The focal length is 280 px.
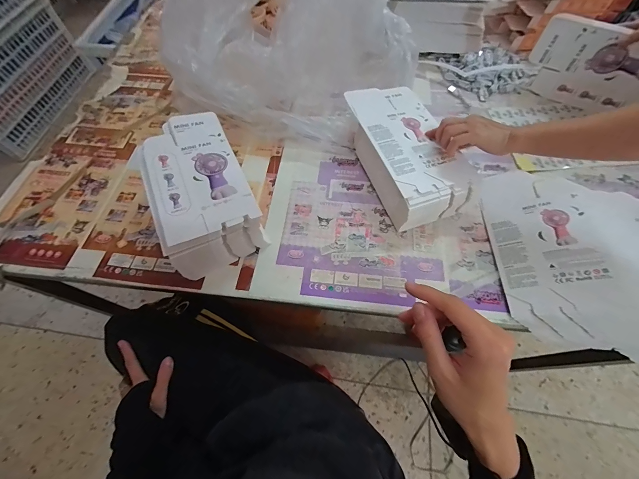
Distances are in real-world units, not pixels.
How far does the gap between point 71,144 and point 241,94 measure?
0.377 m

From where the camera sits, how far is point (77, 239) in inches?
18.87

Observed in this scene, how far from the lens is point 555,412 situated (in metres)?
0.963

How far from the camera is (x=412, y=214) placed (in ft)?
1.449

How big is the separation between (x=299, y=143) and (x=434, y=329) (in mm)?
447

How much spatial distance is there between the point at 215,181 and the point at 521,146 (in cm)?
45.3

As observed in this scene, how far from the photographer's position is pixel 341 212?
503 millimetres

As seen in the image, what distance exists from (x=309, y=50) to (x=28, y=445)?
1496 mm

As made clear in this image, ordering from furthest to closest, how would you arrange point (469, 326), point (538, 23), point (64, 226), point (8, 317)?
point (8, 317) → point (538, 23) → point (64, 226) → point (469, 326)

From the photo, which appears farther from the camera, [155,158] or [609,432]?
[609,432]

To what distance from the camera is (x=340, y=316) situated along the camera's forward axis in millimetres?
1107

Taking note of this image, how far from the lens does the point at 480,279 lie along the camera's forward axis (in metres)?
0.435

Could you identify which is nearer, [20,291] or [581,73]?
[581,73]

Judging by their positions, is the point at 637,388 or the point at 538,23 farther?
the point at 637,388

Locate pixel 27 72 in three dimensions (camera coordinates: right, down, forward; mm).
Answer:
(-1552, -887, 1506)

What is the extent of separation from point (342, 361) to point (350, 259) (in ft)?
2.348

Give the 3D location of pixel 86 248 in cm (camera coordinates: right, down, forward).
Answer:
(-38.4, 1.6, 46.7)

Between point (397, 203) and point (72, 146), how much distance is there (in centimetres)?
65.3

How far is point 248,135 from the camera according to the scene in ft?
1.882

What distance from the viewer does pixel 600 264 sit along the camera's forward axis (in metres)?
0.379

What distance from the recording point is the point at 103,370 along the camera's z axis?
41.36 inches

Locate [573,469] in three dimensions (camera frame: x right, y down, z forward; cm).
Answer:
(77.8, 70.4, 86.7)

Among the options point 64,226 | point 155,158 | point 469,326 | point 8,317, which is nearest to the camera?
point 469,326
